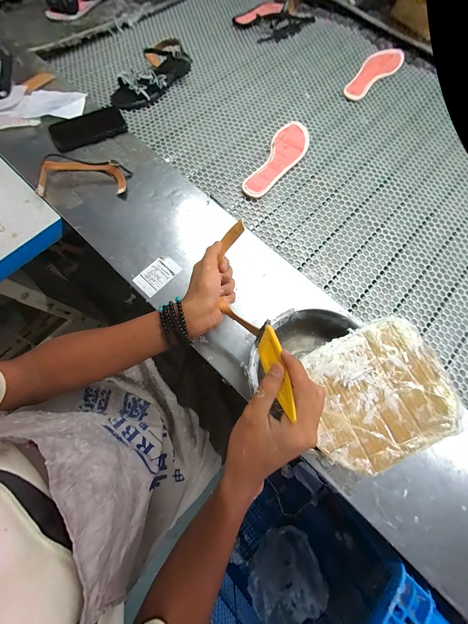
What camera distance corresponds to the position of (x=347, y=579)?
0.79m

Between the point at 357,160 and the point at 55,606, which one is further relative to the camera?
the point at 357,160

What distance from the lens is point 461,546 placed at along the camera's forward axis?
322mm

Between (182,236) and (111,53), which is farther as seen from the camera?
(111,53)

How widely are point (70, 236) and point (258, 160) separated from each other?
1.08 m

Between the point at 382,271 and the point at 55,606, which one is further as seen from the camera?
the point at 382,271

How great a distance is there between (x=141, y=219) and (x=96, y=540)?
0.46 meters

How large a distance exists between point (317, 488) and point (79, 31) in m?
1.72

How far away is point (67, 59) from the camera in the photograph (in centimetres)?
61.6

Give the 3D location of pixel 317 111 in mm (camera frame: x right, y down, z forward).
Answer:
(222, -540, 601)

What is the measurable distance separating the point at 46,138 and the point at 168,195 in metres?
0.33

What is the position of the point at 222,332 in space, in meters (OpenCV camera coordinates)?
(-0.021, 0.035, 0.389)

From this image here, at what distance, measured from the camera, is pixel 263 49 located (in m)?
0.68

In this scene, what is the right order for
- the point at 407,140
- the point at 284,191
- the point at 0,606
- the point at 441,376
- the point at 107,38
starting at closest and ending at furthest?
the point at 0,606 → the point at 441,376 → the point at 284,191 → the point at 407,140 → the point at 107,38

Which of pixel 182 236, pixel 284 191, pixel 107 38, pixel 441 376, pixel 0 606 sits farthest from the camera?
pixel 107 38

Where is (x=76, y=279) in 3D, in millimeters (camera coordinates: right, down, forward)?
(-851, -176, 1187)

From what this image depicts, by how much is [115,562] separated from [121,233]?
1.499ft

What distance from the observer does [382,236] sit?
1.636 feet

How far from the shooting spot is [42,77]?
0.53 meters

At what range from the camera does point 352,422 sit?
298 millimetres

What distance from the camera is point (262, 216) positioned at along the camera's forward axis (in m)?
0.50

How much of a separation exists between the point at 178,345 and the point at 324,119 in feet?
2.29

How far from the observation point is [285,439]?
20.1cm
